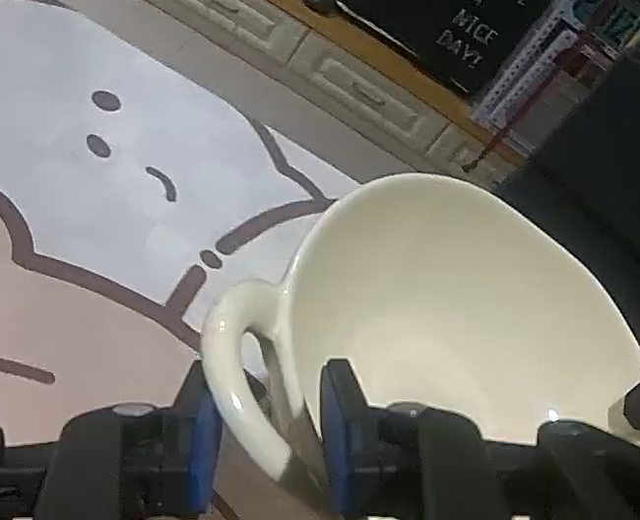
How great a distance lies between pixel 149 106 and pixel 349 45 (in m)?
1.617

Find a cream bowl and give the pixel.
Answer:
(454,306)

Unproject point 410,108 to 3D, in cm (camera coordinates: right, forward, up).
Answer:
(25.8, 206.2, 42.6)

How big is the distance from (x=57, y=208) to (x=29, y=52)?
13.5cm

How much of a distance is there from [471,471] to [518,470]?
1.2 centimetres

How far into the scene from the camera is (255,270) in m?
0.432

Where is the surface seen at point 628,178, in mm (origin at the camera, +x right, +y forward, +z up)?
(505, 1127, 126)

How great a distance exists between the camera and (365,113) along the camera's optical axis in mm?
2102

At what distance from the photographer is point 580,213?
1.192 meters

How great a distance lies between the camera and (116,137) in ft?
1.445

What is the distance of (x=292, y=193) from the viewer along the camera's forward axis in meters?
0.499

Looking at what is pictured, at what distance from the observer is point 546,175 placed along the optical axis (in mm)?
1172

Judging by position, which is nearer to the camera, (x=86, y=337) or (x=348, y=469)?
(x=348, y=469)

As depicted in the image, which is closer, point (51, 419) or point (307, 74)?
point (51, 419)

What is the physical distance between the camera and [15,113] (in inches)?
15.83

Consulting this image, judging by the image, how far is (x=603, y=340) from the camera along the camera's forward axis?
24.1cm

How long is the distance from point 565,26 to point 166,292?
175.8 cm

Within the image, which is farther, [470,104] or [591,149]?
[470,104]
